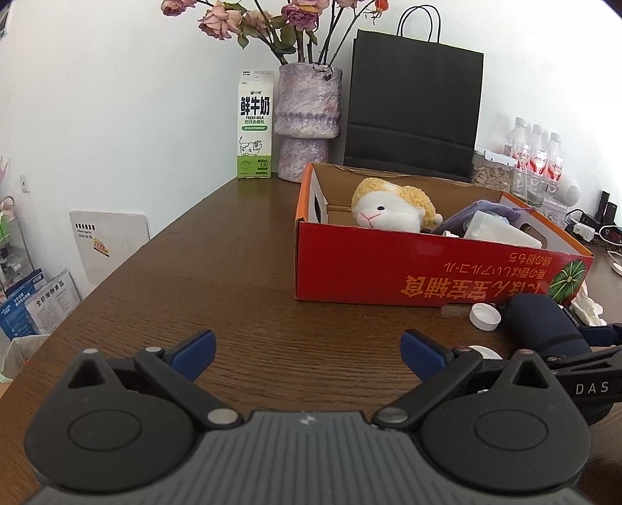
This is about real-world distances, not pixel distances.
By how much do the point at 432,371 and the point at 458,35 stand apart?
0.703 m

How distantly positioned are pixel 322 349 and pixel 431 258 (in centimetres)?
10.7

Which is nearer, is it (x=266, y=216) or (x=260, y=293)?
(x=260, y=293)

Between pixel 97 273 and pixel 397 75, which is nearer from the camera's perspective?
pixel 397 75

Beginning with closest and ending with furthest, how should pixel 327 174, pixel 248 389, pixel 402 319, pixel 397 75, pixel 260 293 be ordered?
pixel 248 389 < pixel 402 319 < pixel 260 293 < pixel 327 174 < pixel 397 75

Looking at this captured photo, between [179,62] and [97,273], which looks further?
[97,273]

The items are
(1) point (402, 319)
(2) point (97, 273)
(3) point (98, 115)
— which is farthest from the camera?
(2) point (97, 273)

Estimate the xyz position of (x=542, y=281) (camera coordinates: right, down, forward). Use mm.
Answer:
(229, 21, 216)

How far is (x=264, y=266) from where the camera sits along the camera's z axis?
0.937 ft

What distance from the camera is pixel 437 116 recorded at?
0.454 m

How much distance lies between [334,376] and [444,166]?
0.478 metres

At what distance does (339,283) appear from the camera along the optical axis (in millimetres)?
225

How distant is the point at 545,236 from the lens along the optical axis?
0.943 feet

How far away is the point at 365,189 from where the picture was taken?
0.307m

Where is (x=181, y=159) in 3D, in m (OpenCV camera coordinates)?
(-0.332, -0.264, 0.677)

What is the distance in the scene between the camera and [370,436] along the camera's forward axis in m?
0.052

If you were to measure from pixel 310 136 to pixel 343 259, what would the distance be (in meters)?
0.370

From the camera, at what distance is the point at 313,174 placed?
0.368m

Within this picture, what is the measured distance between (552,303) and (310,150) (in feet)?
1.558

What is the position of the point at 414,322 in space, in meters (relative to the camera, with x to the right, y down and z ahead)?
(0.086, 0.050, 0.221)

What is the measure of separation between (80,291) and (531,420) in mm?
1470

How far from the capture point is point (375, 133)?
1.621ft

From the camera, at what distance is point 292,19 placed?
1.111ft
